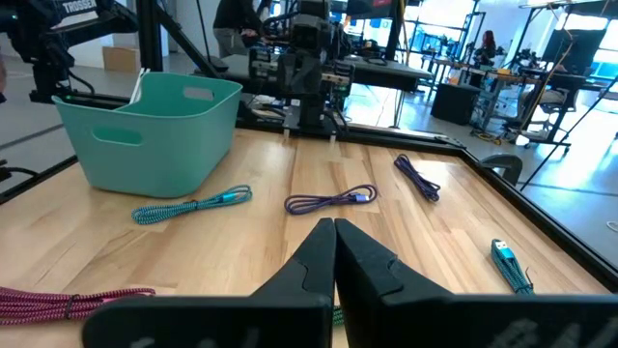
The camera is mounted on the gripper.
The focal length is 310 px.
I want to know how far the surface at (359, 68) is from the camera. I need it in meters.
1.031 meters
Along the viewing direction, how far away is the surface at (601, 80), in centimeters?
372.6 centimeters
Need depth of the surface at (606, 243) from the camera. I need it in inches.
86.0 inches
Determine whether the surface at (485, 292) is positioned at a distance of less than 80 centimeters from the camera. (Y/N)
Y
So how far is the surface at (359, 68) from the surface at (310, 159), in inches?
21.9 inches
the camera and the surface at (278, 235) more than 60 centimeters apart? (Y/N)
N
